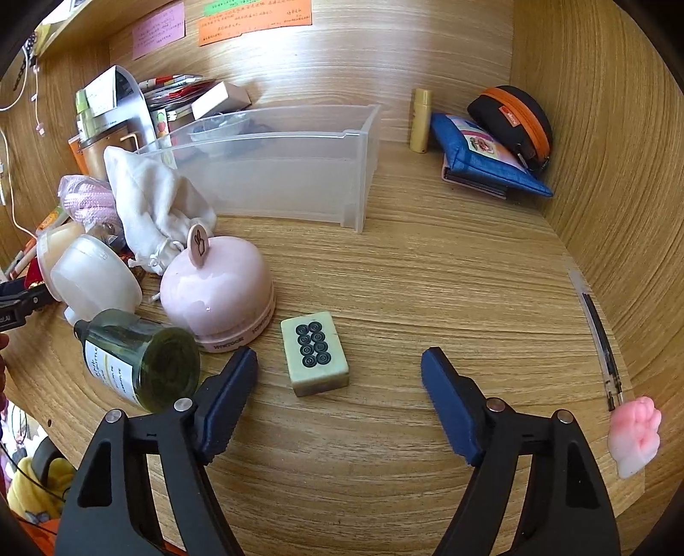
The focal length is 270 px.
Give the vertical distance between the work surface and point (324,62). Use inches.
It's 5.5 inches up.
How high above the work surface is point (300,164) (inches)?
Its height is 2.0 inches.
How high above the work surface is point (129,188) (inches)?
Its height is 2.9 inches.
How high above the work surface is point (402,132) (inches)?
Its height is 0.9 inches.
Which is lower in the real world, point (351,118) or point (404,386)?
It's point (404,386).
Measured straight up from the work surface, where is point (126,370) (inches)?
Its height is 1.5 inches.
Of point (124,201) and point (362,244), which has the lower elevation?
It's point (362,244).
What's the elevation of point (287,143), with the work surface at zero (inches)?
It's 2.7 inches up.
